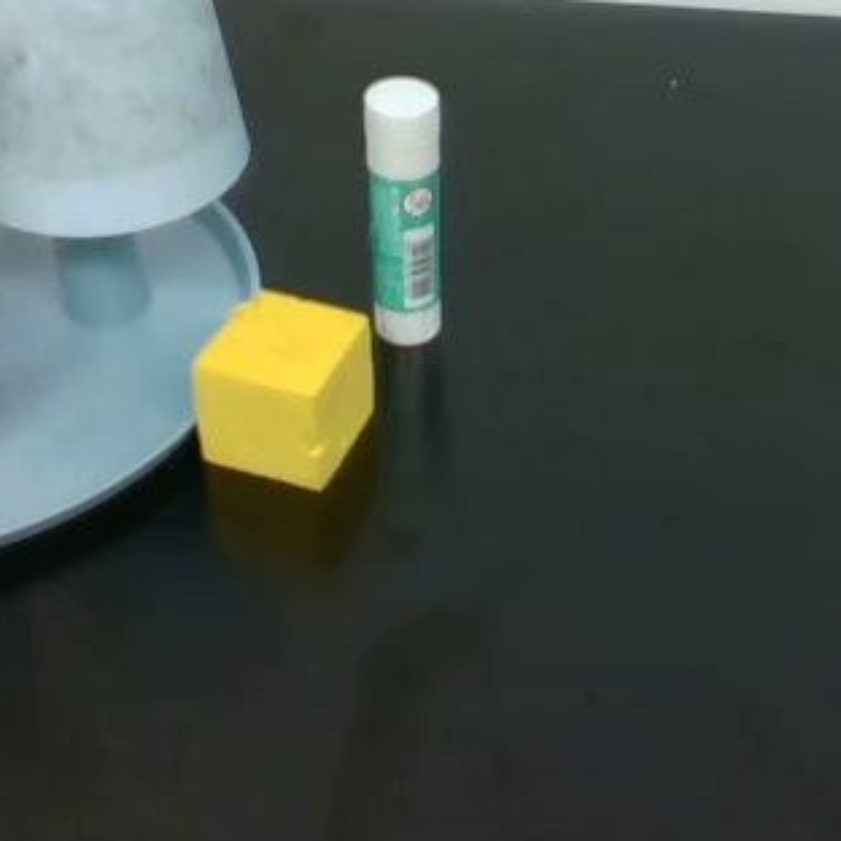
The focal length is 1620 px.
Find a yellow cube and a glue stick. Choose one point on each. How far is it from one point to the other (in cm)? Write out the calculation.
Yellow cube: at (284, 378), depth ≈ 39.6 cm
Glue stick: at (402, 109), depth ≈ 41.9 cm
Offset in the image plane ≈ 7.3 cm
Depth offset = 41.9 - 39.6 = 2.3 cm
Straight-line distance = sqrt(offset in the image plane^2 + depth offset^2) = sqrt(7.3^2 + 2.3^2) = 7.7 cm
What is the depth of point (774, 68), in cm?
58.6
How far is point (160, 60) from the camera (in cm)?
37.5
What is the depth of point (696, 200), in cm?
52.1
